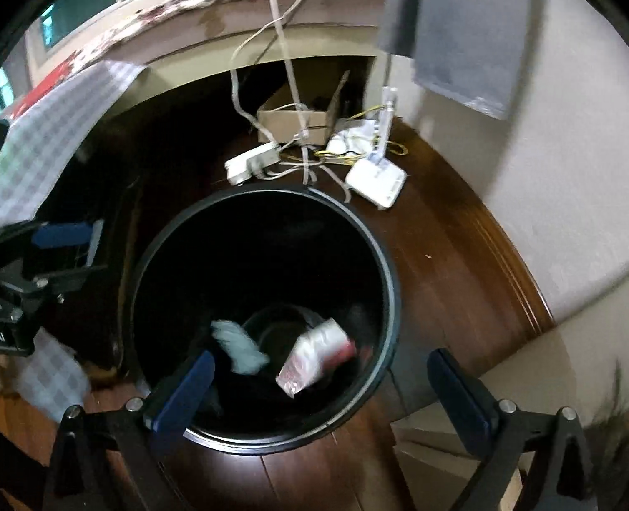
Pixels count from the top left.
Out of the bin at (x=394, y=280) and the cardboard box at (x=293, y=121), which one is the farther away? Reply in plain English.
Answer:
I think the cardboard box.
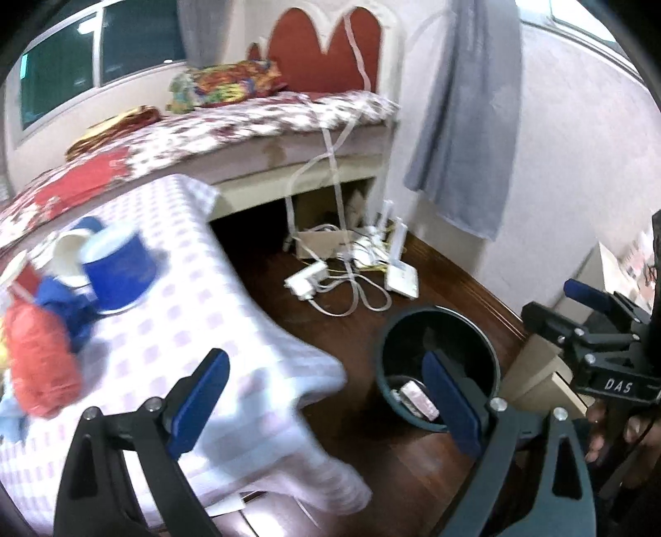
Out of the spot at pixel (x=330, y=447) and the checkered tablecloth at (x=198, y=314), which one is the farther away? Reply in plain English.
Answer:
I think the spot at pixel (x=330, y=447).
